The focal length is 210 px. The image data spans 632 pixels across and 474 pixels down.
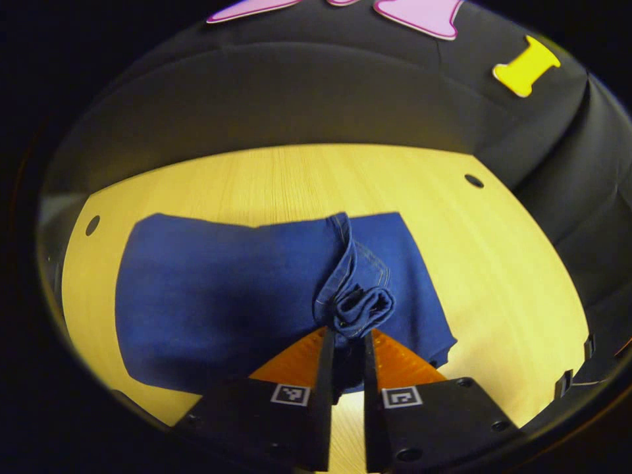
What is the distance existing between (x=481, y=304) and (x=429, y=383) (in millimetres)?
183

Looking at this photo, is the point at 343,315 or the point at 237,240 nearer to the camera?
the point at 343,315

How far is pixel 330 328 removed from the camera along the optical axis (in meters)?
0.14

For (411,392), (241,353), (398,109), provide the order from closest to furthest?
(411,392) → (241,353) → (398,109)

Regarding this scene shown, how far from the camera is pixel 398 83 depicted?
225mm

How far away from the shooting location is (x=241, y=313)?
0.499ft

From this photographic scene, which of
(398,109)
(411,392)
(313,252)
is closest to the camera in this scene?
(411,392)

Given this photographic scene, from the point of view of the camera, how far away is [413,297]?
16.8 centimetres

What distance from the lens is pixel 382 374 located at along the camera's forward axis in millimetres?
80

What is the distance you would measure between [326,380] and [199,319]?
0.12 meters

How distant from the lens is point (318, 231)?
0.661 feet

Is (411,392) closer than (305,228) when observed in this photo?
Yes

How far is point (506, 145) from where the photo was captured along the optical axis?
32.5cm

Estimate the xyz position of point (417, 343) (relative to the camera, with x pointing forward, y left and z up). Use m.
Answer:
(0.142, -0.081, -0.104)

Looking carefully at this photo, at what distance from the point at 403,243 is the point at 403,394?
6.77 inches

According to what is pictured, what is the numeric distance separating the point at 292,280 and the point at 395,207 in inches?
6.71

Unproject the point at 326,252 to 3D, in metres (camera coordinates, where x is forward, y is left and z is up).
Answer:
(0.188, -0.009, -0.016)

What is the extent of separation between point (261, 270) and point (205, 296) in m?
0.06

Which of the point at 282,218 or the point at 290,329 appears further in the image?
the point at 282,218

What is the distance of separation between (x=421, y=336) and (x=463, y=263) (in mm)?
127

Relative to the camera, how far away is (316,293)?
165 mm

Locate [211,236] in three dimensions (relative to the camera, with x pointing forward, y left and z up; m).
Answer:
(0.190, 0.104, 0.001)

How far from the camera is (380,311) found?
0.472ft
